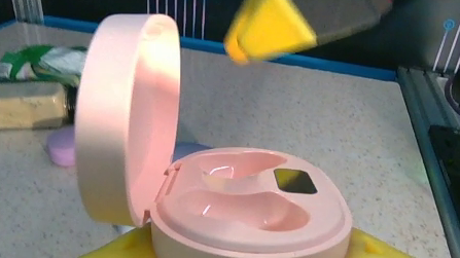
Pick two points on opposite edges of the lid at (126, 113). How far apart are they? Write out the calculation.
Physical size: about 4.0 cm
Edge pixels: (120, 223), (133, 15)
Size in the image = sqrt((133 - 120)^2 + (223 - 15)^2) = 208 px
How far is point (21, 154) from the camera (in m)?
0.414
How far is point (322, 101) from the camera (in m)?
0.578
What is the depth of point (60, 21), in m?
0.808
